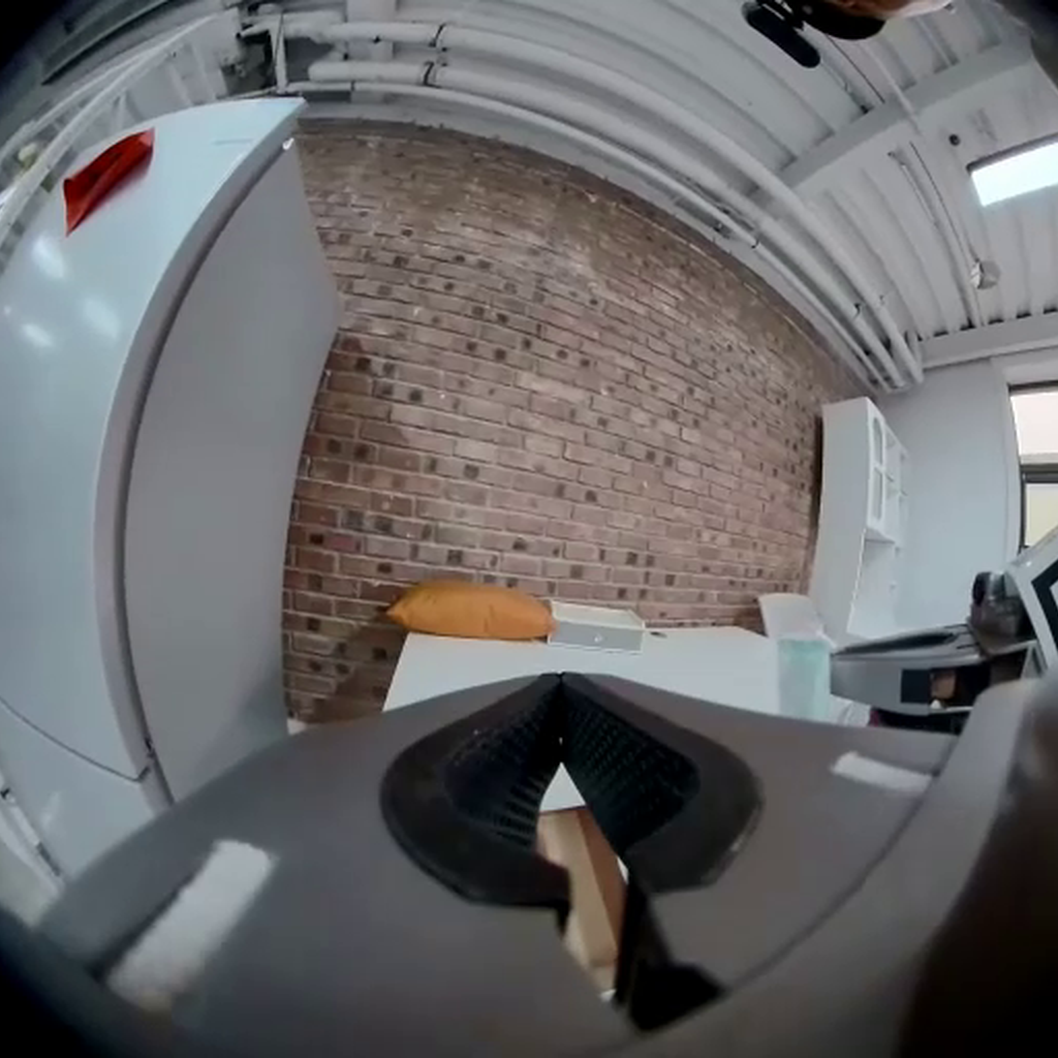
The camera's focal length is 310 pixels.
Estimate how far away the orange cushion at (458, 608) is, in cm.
70.1
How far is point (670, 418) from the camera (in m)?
1.073
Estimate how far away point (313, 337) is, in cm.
51.0
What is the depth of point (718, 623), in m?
1.221
